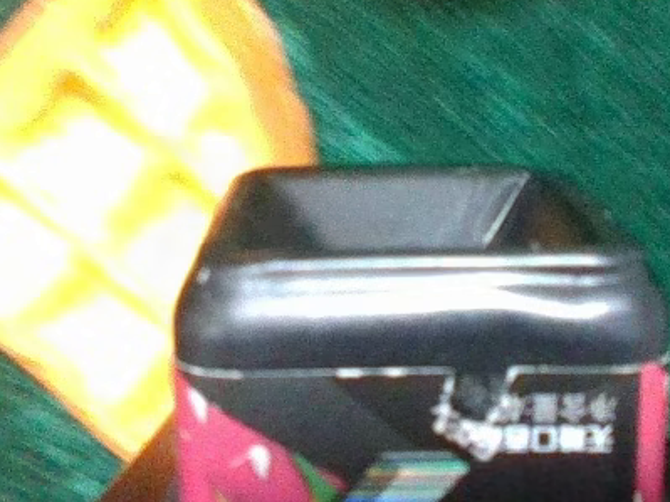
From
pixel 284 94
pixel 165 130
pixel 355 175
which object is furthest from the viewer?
pixel 284 94

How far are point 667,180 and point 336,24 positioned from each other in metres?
0.075

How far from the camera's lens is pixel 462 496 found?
8.8 centimetres

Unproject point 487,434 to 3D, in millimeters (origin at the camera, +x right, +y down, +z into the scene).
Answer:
(13, 16, 86)

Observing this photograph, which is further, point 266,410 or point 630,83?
point 630,83

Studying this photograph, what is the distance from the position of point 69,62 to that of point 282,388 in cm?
9.9

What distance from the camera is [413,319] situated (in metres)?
0.084

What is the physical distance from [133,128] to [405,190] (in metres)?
0.079

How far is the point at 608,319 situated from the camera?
0.084 m

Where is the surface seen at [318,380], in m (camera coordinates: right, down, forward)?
(-0.001, 0.011, 0.085)

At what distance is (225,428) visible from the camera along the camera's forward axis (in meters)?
0.087

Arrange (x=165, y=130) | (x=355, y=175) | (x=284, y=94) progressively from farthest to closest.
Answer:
1. (x=284, y=94)
2. (x=165, y=130)
3. (x=355, y=175)

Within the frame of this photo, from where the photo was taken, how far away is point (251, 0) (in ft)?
0.630

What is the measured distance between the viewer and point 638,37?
203mm

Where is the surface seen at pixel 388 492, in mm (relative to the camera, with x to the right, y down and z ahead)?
(5, 21, 88)

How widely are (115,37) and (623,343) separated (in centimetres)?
11.0

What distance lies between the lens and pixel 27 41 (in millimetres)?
178

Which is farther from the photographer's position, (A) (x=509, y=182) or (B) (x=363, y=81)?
(B) (x=363, y=81)

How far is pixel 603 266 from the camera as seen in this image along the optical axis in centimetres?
8.5

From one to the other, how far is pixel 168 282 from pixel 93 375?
2.1 centimetres

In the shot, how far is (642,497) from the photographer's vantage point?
88mm

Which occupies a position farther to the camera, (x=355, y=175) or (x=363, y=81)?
(x=363, y=81)

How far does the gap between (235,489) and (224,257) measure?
2.0 centimetres
